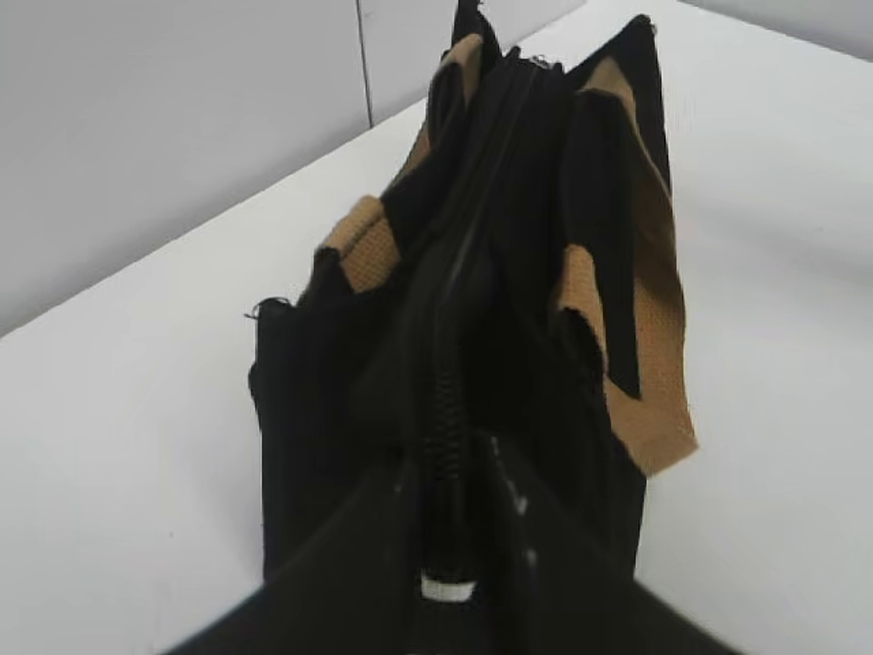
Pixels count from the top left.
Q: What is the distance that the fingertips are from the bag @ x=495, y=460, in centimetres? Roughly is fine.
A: 2 cm
